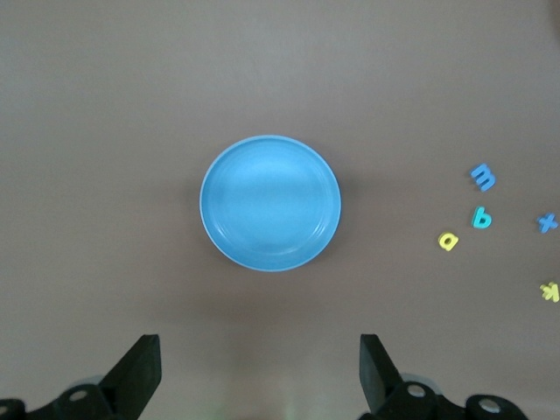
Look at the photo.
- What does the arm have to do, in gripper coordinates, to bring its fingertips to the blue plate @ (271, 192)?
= 0.2 inches to the left, 2.5 inches up and 13.1 inches forward
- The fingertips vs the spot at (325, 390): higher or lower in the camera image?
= higher
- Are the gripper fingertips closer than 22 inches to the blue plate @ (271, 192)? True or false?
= true
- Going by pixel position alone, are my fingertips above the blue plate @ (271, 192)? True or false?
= false
